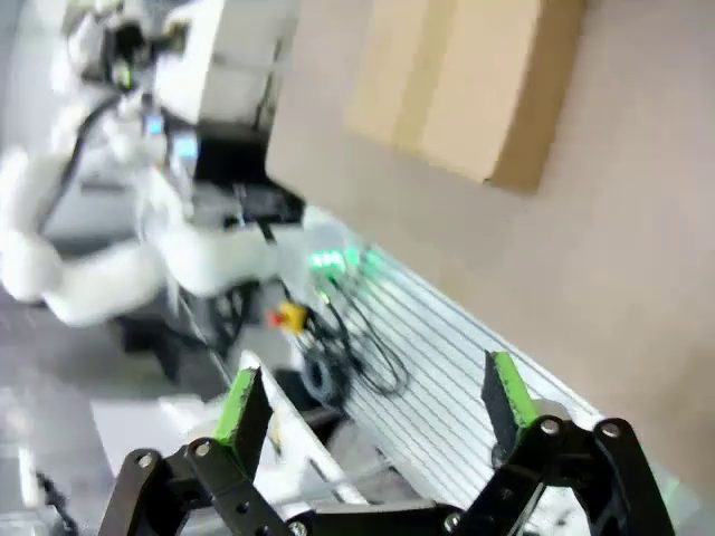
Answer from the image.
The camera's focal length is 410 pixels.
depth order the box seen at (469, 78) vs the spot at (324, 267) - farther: the spot at (324, 267)
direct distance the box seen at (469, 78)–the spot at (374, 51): 16.4 centimetres
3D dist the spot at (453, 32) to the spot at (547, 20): 10.5 centimetres
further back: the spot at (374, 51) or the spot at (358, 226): the spot at (358, 226)
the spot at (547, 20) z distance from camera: 31.6 centimetres
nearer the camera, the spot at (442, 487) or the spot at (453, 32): the spot at (453, 32)
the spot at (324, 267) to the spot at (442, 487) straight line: 51.4 centimetres
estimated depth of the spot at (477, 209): 49.8 centimetres
